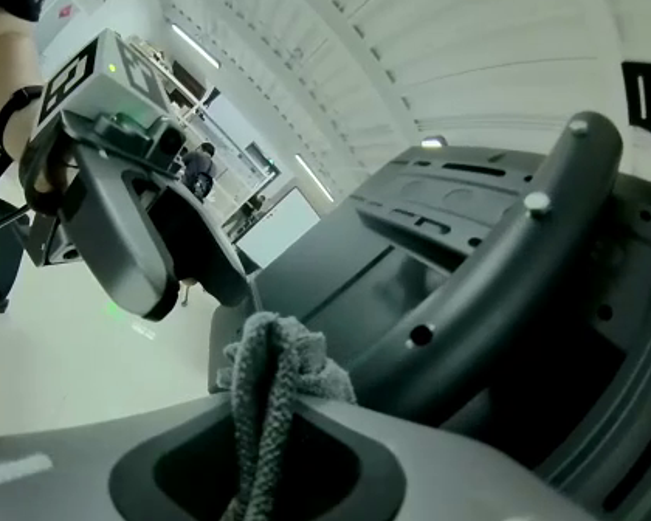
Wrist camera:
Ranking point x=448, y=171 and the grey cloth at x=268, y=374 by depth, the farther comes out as point x=448, y=171.
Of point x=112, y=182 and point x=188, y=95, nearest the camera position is point x=112, y=182.
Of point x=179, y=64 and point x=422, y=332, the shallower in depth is point x=422, y=332.
